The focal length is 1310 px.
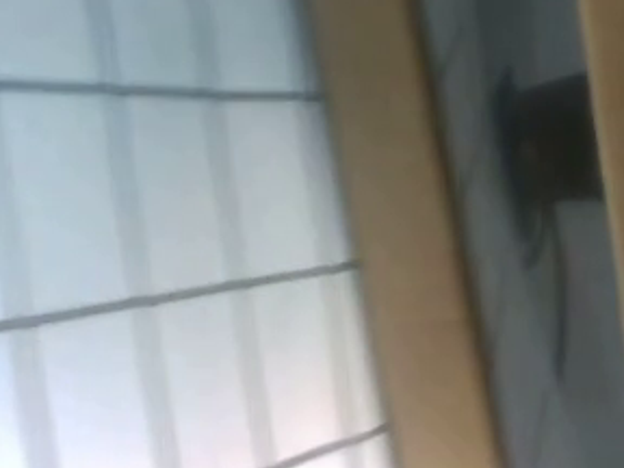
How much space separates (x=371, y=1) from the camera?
0.355 m

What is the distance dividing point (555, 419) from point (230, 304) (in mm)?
97

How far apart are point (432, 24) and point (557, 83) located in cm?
3.7

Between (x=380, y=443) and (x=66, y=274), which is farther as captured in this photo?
(x=380, y=443)

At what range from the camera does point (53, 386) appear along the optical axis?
0.891 feet

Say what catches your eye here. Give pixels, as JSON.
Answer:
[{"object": "window", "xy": [516, 204]}]

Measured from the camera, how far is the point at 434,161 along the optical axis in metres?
0.358

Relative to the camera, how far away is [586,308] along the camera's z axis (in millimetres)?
356

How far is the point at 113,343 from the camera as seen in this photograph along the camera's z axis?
290 millimetres

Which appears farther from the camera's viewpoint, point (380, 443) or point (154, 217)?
point (380, 443)

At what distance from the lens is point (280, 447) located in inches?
13.40

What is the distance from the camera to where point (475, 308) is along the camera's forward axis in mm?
361

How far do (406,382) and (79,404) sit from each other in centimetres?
12.1

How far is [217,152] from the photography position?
0.333 m

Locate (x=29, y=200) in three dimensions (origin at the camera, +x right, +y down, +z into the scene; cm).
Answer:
(-5.9, -0.7, 27.3)

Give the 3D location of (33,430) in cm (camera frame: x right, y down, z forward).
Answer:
(-5.7, 4.0, 26.5)

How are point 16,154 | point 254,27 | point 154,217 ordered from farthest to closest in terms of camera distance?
point 254,27 > point 154,217 > point 16,154

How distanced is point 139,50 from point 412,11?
0.080 meters
